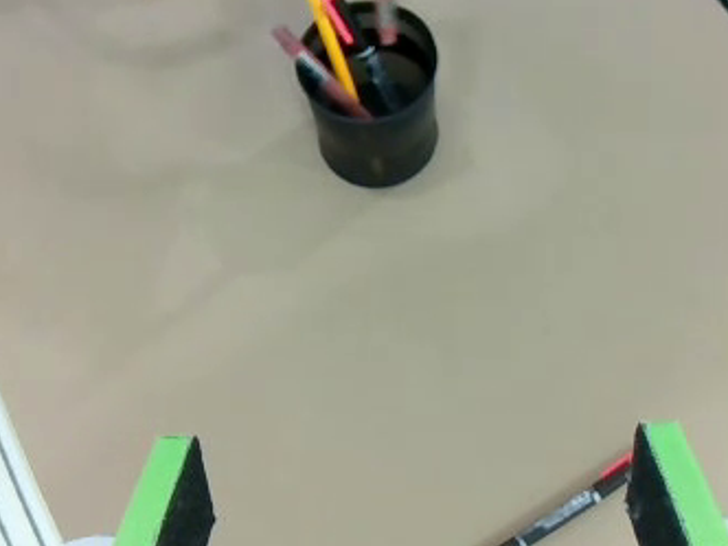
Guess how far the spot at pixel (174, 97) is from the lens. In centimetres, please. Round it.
56

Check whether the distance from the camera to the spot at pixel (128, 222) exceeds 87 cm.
No.

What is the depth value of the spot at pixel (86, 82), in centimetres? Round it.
57

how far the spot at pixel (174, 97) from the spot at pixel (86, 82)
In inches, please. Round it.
3

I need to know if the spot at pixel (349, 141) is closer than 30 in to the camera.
Yes.

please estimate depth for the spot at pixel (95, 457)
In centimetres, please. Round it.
49

